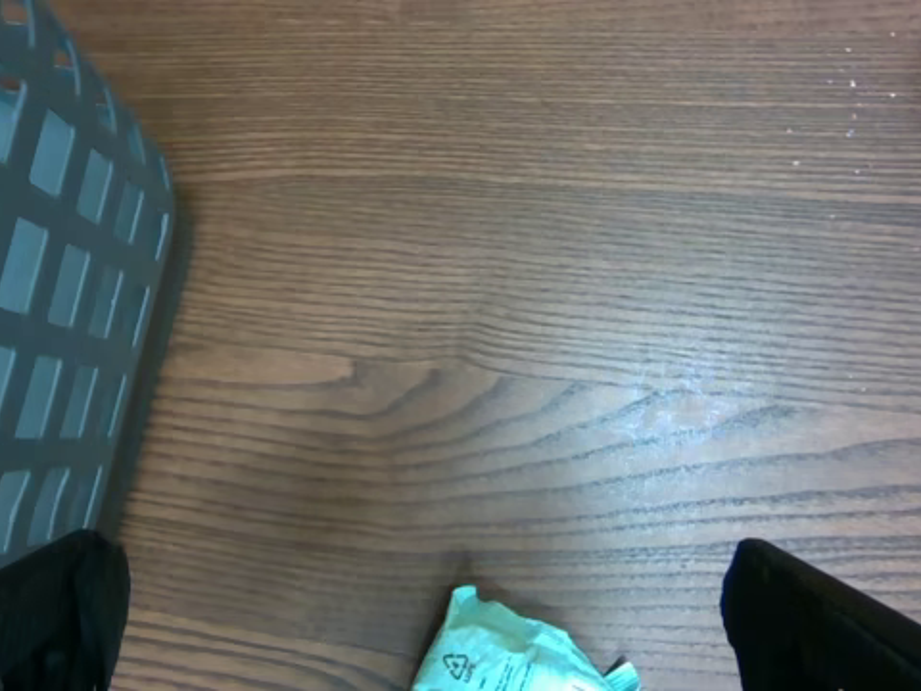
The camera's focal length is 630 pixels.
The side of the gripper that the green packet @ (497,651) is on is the right.
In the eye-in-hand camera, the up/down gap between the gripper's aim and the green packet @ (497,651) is thirteen centimetres down.
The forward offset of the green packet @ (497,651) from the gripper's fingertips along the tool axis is nine centimetres.
